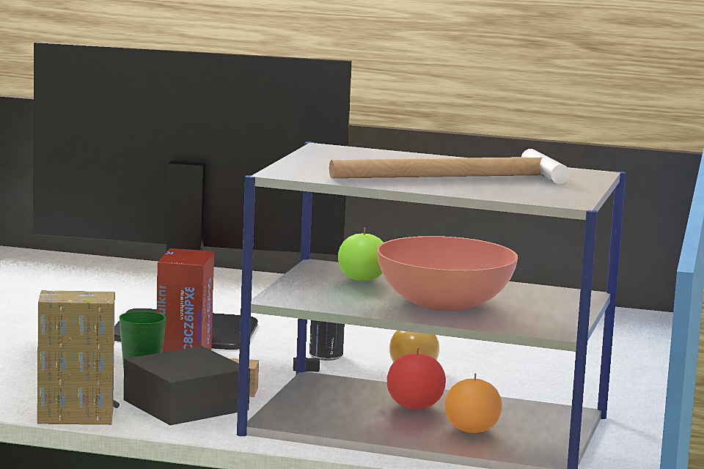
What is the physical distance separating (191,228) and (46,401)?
1.622 feet

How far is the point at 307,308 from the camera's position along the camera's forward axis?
252.2 centimetres

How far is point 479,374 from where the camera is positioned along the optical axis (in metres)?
2.89

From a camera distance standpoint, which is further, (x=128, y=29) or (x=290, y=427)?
(x=128, y=29)

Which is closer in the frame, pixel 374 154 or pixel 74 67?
pixel 374 154

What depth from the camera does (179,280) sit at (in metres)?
2.83

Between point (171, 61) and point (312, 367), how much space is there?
0.53 meters

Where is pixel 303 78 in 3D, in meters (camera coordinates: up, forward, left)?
(0.243, 2.933, 0.075)

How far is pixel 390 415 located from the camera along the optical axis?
2649 millimetres

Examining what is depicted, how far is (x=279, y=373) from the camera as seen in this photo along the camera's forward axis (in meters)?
2.85

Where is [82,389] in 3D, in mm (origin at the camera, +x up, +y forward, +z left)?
(-212, 2578, 368)

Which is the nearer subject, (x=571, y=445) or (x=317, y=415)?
(x=571, y=445)

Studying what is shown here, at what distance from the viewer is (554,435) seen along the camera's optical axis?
259.5 centimetres

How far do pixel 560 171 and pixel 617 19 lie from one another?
2.34 metres

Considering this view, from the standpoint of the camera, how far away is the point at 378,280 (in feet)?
8.81

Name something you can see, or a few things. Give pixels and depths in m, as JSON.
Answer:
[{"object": "hammer", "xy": [452, 167], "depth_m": 2.536}]

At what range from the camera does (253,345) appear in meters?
2.99

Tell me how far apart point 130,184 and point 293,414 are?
0.56 m
